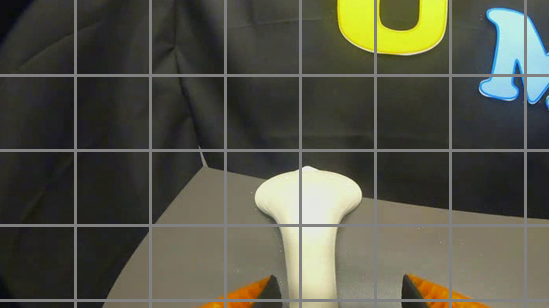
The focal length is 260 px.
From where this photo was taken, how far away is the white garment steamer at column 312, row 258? Approximately 204 mm.
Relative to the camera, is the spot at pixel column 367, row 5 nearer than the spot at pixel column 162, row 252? no
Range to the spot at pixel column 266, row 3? I'd estimate 551 mm.
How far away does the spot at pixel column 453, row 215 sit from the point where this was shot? It's about 232 mm away.
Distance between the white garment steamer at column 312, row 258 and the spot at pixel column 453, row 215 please approx 177 mm
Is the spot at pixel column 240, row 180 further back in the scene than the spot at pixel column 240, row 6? no
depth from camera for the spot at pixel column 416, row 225 Roughly 237 mm from the viewpoint.
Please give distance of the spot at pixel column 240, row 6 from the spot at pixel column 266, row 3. It's about 70 mm.
